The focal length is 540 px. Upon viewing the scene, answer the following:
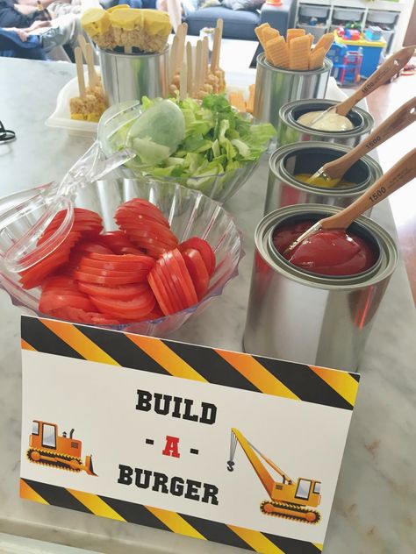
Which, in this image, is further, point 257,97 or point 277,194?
point 257,97

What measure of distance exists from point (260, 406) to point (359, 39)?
15.4 feet

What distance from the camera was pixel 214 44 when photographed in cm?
126

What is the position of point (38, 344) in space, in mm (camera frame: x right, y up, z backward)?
(-157, -63, -499)

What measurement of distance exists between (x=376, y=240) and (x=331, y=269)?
8cm

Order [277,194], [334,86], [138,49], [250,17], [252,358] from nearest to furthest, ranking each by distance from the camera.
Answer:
1. [252,358]
2. [277,194]
3. [138,49]
4. [334,86]
5. [250,17]

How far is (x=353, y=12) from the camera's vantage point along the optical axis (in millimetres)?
4941

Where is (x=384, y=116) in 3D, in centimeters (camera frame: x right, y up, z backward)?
(122, 111, -373)

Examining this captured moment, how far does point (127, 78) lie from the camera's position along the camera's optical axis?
1.16 m

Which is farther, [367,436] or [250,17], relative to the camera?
[250,17]

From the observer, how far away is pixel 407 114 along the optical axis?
728 mm

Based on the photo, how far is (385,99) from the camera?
4.07 metres

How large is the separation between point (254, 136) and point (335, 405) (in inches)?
25.3

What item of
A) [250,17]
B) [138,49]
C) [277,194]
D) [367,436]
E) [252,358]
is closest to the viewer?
[252,358]

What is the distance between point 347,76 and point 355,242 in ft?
14.0

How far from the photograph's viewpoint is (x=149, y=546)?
497 millimetres

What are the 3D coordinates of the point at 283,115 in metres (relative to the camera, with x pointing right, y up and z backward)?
(0.13, 0.28, -0.92)

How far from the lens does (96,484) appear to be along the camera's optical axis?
1.66ft

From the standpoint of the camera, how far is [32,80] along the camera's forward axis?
1.49 m

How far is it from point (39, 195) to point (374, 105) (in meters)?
3.72

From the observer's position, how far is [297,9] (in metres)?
4.98

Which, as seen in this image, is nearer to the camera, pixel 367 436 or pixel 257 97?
pixel 367 436

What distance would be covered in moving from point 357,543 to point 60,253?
421 millimetres
